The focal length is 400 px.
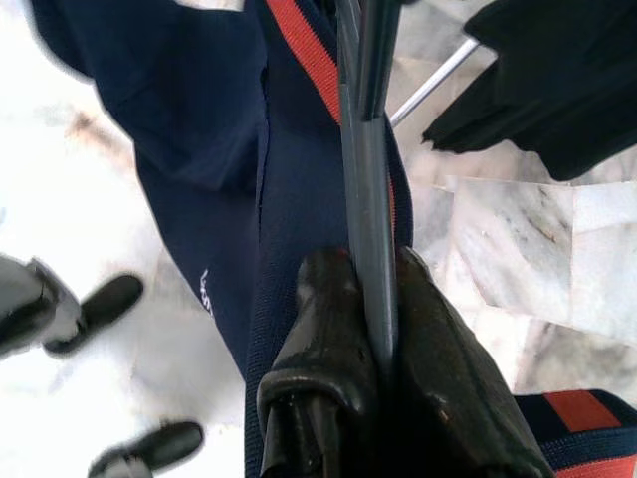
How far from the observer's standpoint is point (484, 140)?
0.784m

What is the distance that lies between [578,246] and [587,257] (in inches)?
1.30

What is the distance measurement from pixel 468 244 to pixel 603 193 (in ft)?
1.351

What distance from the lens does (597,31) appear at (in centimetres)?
46.1

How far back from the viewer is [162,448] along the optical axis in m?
0.692

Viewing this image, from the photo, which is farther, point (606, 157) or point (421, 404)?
point (606, 157)

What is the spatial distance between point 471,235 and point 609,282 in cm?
36.5

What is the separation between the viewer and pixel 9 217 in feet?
2.571

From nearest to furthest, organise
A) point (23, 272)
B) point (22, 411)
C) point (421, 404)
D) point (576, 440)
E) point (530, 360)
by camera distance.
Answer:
point (421, 404)
point (576, 440)
point (23, 272)
point (22, 411)
point (530, 360)

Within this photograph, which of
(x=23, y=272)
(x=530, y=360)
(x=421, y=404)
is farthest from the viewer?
(x=530, y=360)

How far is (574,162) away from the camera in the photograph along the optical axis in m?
0.819

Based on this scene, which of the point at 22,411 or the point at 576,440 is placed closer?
the point at 576,440

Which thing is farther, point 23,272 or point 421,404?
point 23,272

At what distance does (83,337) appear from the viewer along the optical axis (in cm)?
70.7

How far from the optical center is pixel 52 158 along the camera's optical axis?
2.703 ft

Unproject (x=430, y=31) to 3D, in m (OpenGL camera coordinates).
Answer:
(0.291, 0.532, -1.054)

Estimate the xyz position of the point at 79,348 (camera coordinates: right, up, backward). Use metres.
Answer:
(-0.432, -0.204, -0.721)

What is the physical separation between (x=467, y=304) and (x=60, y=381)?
823mm

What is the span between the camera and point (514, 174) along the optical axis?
3.266 ft

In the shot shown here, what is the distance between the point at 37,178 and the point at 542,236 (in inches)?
44.32

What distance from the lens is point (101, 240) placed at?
0.795 meters

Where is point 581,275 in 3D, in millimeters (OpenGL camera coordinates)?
(627, -98, -962)

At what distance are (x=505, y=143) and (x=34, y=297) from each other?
1.010 metres
